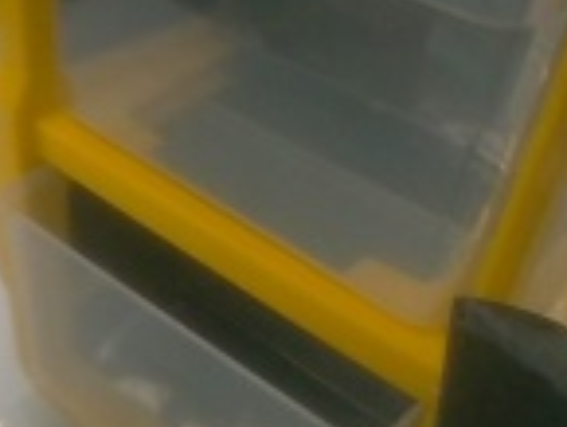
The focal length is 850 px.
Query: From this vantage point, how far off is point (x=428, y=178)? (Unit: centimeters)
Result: 16.7
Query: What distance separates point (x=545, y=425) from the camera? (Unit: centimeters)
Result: 8.6
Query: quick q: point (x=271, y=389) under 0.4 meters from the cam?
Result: yes
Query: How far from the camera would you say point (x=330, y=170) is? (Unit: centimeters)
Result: 17.9
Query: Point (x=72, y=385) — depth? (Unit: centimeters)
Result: 24.5
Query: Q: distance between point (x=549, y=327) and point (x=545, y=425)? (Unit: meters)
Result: 0.015
